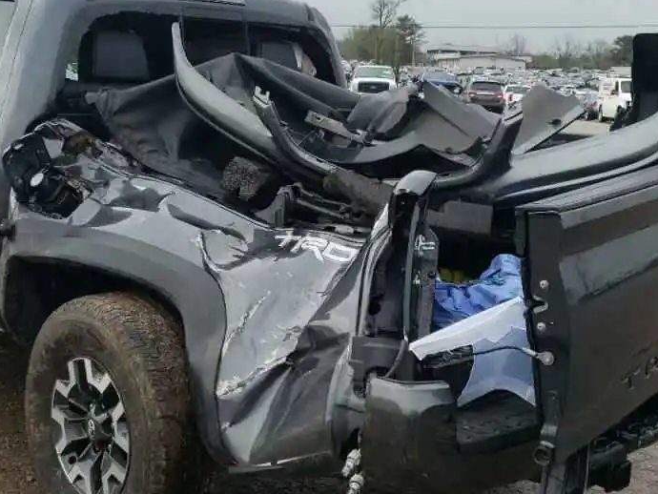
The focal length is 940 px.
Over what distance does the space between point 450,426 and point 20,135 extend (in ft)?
6.82

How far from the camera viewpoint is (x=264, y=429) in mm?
2647

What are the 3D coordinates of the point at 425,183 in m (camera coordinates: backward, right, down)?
(-2.44, 0.25, -0.16)

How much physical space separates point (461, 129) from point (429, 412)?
112 centimetres

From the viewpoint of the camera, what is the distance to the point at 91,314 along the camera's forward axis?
3071 millimetres

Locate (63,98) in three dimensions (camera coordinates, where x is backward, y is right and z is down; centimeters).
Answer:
(-363, -105, -59)

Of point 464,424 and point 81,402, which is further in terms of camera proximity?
point 81,402

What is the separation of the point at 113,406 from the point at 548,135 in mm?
1768

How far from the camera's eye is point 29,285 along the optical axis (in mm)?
3557

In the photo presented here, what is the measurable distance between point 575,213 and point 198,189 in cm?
145

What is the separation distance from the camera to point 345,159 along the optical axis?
307 cm

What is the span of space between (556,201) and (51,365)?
1847 mm

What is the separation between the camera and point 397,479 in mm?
2390

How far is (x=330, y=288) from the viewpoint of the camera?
2.65 metres

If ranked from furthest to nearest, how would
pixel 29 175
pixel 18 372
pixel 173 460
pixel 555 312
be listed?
pixel 18 372 > pixel 29 175 > pixel 173 460 > pixel 555 312

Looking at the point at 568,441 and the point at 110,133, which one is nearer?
the point at 568,441

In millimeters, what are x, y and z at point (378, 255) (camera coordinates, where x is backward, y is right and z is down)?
(-2445, 125, 21)

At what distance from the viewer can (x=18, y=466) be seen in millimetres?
3783

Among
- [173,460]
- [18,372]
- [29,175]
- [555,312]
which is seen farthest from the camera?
[18,372]

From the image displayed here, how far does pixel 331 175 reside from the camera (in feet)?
9.67

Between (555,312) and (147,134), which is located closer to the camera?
(555,312)

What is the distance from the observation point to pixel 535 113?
11.1ft

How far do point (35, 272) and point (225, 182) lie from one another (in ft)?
2.91
